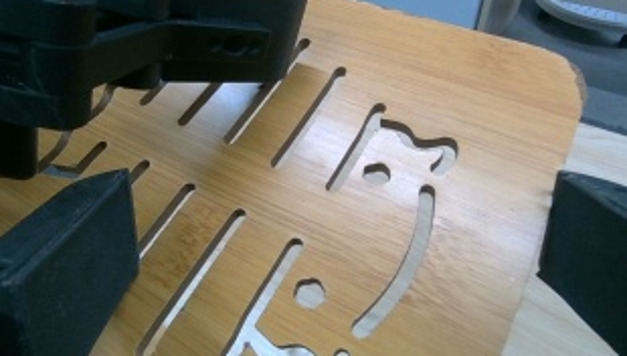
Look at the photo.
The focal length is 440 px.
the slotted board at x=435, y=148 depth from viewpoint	0.094 m
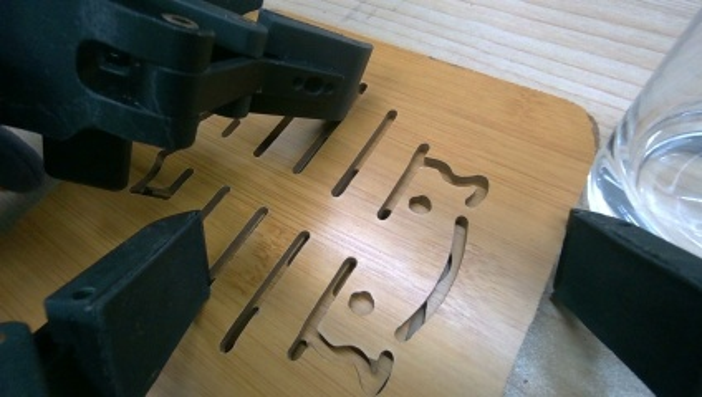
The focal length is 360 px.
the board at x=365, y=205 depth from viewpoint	0.104 m
